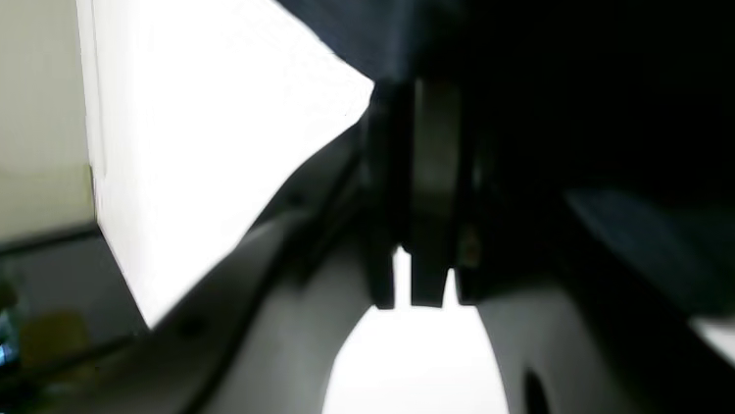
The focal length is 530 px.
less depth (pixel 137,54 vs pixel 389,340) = pixel 389,340
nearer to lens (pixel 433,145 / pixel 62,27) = pixel 433,145
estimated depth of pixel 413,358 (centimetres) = 28.5
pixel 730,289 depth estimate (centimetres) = 12.8
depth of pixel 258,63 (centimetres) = 32.0
